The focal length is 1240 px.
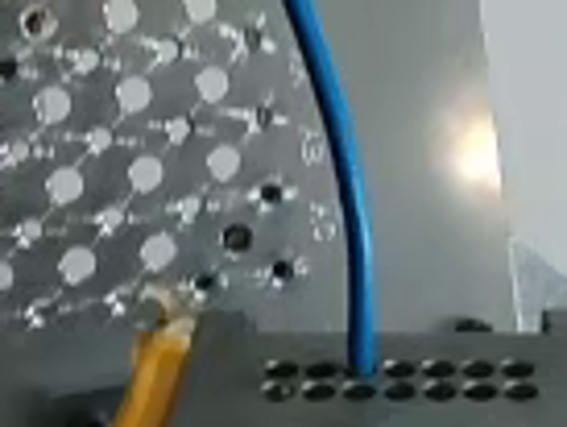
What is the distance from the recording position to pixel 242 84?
31.9 cm

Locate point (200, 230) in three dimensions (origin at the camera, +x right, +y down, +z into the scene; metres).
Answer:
(-0.021, 0.004, 0.320)

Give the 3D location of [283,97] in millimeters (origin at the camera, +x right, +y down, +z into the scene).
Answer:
(0, -30, 320)

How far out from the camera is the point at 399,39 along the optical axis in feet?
1.060

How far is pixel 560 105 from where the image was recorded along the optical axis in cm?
34.6

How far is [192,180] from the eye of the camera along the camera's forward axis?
31.9 cm

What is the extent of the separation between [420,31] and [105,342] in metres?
0.114

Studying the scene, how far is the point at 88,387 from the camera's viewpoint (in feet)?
1.046

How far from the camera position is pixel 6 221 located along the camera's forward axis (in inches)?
12.36

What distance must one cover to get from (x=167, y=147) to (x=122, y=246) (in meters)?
0.028

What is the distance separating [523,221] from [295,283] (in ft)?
0.231

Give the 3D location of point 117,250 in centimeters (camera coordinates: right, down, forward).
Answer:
(-4.2, 0.9, 31.8)

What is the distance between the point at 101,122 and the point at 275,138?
0.044 m

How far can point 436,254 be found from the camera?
328 mm

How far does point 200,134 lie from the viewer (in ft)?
1.044

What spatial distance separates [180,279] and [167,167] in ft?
0.094

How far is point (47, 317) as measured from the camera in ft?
1.039
